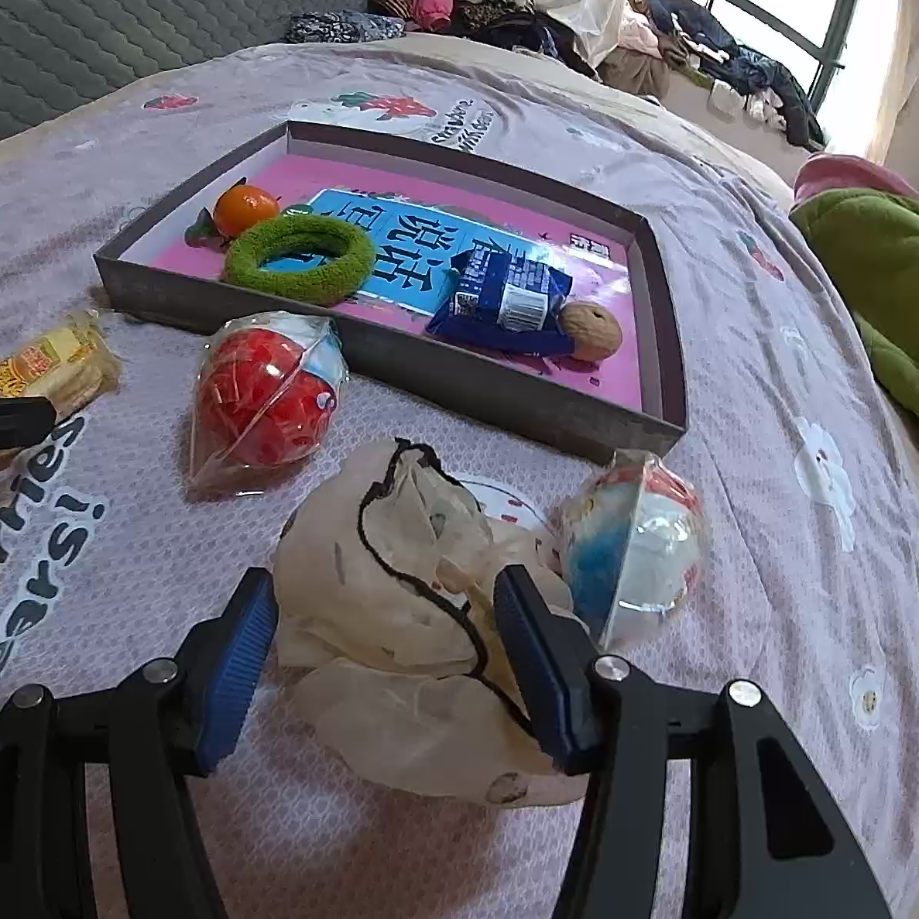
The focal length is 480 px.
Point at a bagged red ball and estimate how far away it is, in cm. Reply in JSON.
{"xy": [271, 375], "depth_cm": 13.8}
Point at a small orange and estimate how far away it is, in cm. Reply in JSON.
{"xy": [241, 207], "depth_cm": 23.5}
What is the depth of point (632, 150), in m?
0.477
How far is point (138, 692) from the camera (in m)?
0.067
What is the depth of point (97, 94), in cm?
51.5
